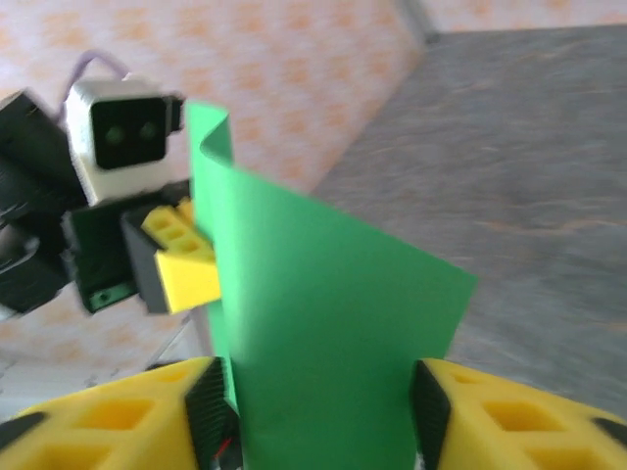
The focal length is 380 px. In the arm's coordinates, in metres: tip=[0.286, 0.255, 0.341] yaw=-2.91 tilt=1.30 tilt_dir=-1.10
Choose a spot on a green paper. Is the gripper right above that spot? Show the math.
Green paper: pixel (334, 305)
Where the gripper would land: (319, 375)
Gap right in the image ≈ 0.013 m
Gap up in the image ≈ 0.009 m
Image right, in the arm's axes = (cos(yaw), sin(yaw)) = (cos(-2.91), sin(-2.91)) = (-0.973, -0.230)
Image up, in the arm's axes = (-sin(yaw), cos(yaw)) = (0.230, -0.973)
Move = gap right × image right + gap up × image up = 0.013 × (-0.973, -0.230) + 0.009 × (0.230, -0.973) = (-0.011, -0.012) m
Target = tip + move = (0.286, 0.255) + (-0.011, -0.012) = (0.275, 0.243) m
Length of the move = √((-0.011)² + (-0.012)²) = 0.016 m
Lined up (within 0.02 m)? 0.016 < 0.02, so yes
